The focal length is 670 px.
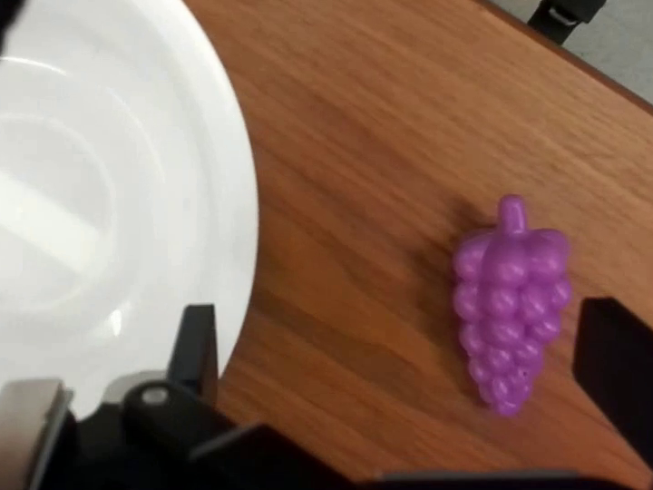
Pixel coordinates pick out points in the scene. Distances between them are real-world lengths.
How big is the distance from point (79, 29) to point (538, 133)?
18.2 centimetres

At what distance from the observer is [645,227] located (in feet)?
0.894

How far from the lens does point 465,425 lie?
28.2 cm

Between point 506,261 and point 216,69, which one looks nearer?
point 216,69

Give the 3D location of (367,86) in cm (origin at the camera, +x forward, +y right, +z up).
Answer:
(27.1, 1.6, 6.4)

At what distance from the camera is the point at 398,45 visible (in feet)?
0.883

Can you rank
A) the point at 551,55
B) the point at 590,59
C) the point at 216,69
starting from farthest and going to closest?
the point at 590,59 → the point at 551,55 → the point at 216,69

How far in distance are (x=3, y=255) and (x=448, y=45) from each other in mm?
204

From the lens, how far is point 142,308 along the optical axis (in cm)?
26.4

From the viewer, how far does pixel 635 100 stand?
0.887 ft

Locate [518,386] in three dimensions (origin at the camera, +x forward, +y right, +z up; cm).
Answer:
(26.5, 7.5, -5.5)

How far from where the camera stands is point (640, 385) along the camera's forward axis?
0.457 feet

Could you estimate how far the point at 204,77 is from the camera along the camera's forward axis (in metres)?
0.201

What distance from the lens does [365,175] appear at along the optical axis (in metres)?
0.274

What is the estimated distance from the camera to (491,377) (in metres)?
0.262

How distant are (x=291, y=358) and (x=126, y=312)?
0.234 feet

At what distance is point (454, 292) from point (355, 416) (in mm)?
70

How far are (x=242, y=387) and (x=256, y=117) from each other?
0.114m

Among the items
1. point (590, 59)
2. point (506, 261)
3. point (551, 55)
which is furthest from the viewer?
point (590, 59)

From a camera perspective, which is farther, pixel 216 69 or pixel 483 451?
pixel 483 451

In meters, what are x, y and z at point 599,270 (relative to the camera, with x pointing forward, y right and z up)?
(0.275, 0.109, -0.010)

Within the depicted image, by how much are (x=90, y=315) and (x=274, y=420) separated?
0.090 meters
